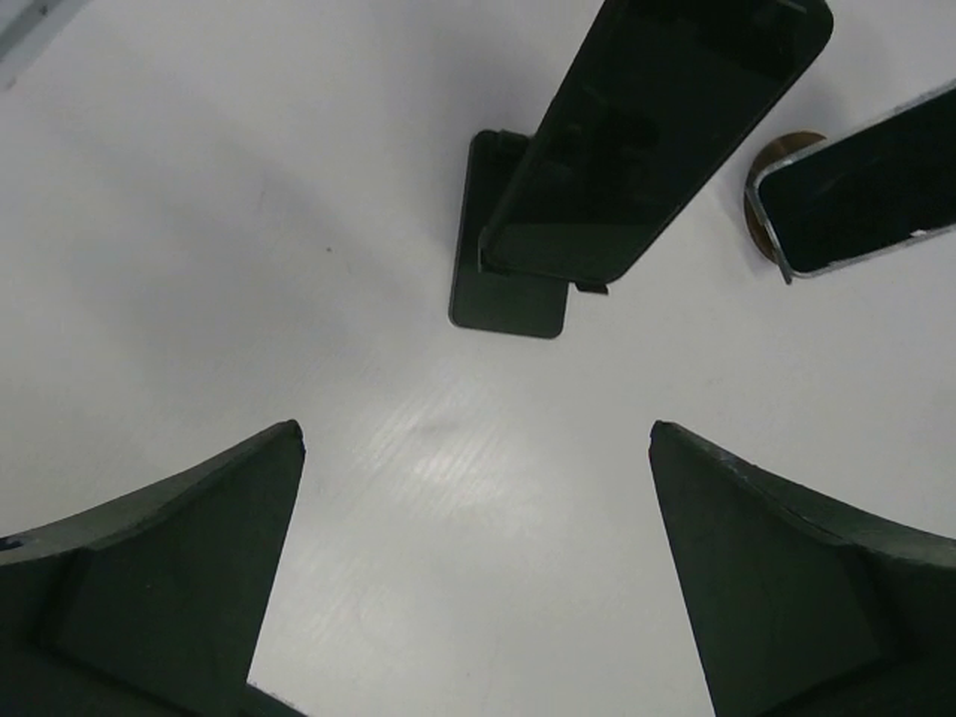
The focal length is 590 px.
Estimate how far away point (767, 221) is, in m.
0.37
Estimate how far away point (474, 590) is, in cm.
36.0
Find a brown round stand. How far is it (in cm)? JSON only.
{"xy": [758, 235], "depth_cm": 39.3}
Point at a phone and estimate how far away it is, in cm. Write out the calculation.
Pixel: (855, 197)
Endpoints: (849, 134), (899, 246)
Size in pixels = sqrt((899 - 849)^2 + (246 - 134)^2) = 123 px
True size: about 7.1 cm
Depth = focal length * true size / size in pixels = 590 * 7.1 / 123 = 34.1 cm
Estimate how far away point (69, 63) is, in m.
0.28
